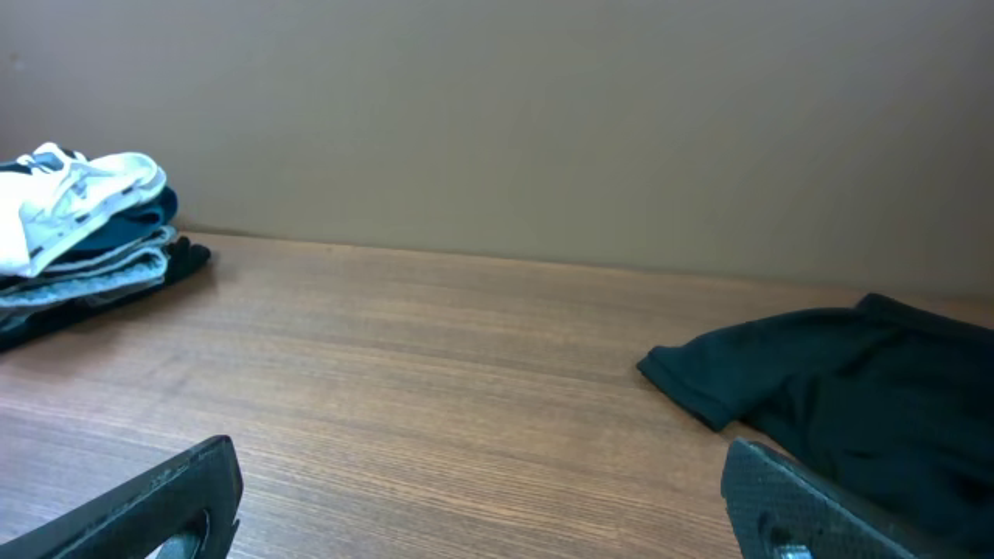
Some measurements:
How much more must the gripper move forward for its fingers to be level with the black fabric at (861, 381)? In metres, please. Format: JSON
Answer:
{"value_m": 0.248}
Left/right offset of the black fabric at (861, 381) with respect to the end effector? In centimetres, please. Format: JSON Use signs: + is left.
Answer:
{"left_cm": -28.3}
